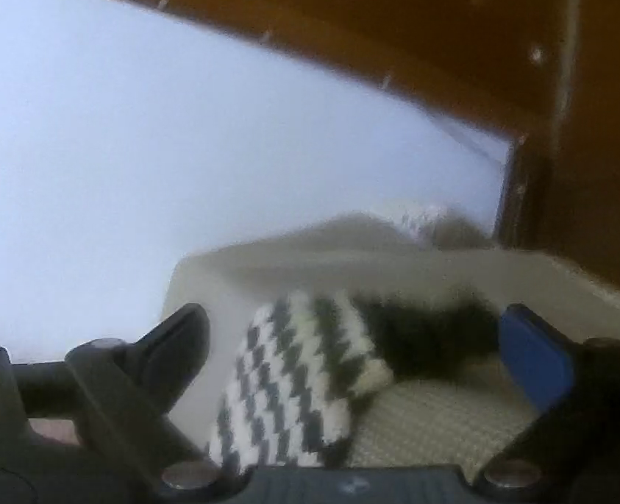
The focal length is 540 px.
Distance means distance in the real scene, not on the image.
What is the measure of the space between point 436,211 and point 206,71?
0.337 metres

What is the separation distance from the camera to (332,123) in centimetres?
67.1

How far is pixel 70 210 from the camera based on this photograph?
57.1 centimetres

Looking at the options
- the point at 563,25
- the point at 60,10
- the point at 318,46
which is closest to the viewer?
the point at 60,10

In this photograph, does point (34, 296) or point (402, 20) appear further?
point (402, 20)

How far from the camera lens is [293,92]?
653 millimetres

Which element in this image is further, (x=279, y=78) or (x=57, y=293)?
(x=279, y=78)

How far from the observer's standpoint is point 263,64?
2.091 feet

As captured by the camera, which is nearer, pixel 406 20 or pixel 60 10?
pixel 60 10

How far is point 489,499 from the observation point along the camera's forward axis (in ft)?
0.181

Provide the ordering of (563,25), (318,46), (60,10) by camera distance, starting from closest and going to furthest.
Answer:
1. (60,10)
2. (318,46)
3. (563,25)

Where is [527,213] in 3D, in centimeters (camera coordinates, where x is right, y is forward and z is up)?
(30.5, 73.2, 5.0)

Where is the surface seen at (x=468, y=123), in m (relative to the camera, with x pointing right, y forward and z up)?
(0.221, 0.730, 0.177)

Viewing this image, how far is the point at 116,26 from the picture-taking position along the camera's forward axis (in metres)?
0.575

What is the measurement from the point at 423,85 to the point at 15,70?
0.517 meters

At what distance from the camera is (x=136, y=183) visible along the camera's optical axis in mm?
595

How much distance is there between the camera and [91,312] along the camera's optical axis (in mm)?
583

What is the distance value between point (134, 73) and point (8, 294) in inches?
11.40

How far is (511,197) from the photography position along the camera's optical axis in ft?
2.420

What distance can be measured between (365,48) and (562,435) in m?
0.668

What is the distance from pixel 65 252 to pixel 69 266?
1.7 centimetres

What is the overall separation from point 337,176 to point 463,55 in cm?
25.8

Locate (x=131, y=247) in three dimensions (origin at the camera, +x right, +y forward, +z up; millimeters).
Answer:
(-200, 597, 1)
